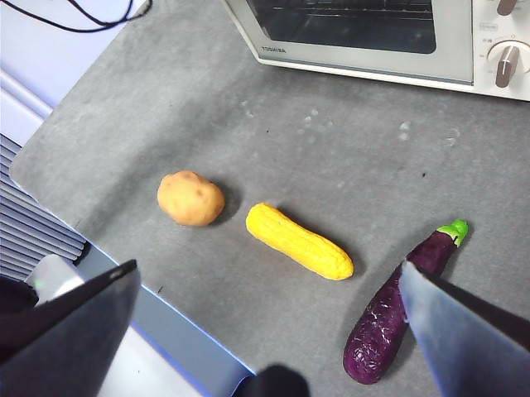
Question: Which direction should a lid resting on the bumpy yellow corn cob be shifted in the image to cover the potato instead, left or right?
Answer: Left.

Question: Relative to the bumpy yellow corn cob, is a leftward gripper move in the camera view a move toward or away from it?
Answer: Away from.

Question: Relative to the gripper in the camera image, which side does the potato leave unoccupied, left or right?
Answer: Right.

